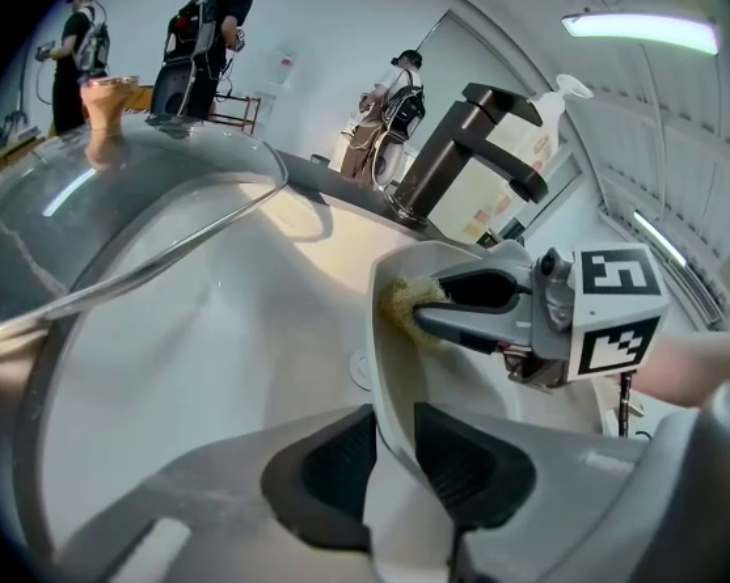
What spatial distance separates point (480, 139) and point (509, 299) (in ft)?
0.51

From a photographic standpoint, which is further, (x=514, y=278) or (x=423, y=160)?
(x=423, y=160)

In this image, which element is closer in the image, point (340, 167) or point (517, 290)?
point (517, 290)

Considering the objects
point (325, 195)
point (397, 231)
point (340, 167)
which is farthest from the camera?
point (340, 167)

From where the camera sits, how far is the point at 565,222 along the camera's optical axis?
257.8 cm

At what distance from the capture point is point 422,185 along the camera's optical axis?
0.682 feet

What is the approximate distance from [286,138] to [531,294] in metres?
2.68

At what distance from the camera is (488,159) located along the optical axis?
139mm

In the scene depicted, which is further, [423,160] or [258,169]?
[423,160]

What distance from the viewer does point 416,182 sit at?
211 millimetres

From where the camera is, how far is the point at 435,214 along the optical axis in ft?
0.86

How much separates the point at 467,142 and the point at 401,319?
0.19 m

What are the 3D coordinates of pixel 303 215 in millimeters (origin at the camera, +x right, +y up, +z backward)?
(-61, 75, -189)

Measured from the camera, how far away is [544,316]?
107 millimetres

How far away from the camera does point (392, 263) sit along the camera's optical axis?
0.18m

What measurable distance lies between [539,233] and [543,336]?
426.6 cm

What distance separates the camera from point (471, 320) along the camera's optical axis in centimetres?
13.7

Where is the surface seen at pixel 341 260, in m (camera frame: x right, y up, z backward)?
(-0.025, 0.033, -0.210)

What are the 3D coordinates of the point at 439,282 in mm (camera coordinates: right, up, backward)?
(72, 9, -183)

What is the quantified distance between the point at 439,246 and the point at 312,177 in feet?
0.53

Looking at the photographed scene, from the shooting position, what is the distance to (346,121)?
1.83 metres

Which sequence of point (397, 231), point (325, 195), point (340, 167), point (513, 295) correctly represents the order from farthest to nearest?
point (340, 167)
point (397, 231)
point (325, 195)
point (513, 295)

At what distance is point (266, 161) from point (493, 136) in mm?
250
